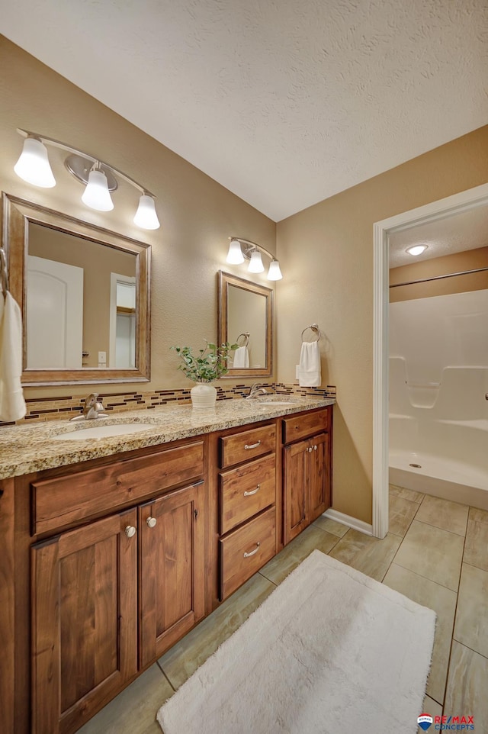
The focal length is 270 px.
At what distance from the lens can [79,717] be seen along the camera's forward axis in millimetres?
802

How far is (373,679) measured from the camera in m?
0.98

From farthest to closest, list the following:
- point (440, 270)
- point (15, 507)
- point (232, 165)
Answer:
1. point (440, 270)
2. point (232, 165)
3. point (15, 507)

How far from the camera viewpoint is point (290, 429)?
1.57m

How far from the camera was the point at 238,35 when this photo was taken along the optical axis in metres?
1.09

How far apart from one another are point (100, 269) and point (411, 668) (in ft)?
7.08

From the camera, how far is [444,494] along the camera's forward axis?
222cm

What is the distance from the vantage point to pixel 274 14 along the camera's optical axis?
3.37 ft

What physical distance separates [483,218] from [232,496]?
2.84 meters

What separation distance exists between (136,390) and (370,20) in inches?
73.8

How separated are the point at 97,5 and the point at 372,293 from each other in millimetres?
1857

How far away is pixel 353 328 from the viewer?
1.95m

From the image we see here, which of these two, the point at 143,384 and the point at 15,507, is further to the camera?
the point at 143,384

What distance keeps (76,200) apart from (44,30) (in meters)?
0.59

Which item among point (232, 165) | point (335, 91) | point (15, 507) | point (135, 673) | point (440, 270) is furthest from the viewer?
point (440, 270)

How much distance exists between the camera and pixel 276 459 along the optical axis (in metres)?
1.49

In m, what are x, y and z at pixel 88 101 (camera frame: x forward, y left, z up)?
(1.34, 0.77, 1.32)

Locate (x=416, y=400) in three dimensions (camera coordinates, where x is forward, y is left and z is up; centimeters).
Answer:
(303, -195, -37)

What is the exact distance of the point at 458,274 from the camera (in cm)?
267

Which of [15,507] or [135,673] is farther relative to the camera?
[135,673]

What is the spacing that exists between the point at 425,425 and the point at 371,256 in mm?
2048

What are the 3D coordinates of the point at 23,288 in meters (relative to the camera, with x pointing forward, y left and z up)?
(1.14, 0.93, 0.33)

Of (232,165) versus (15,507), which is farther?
(232,165)
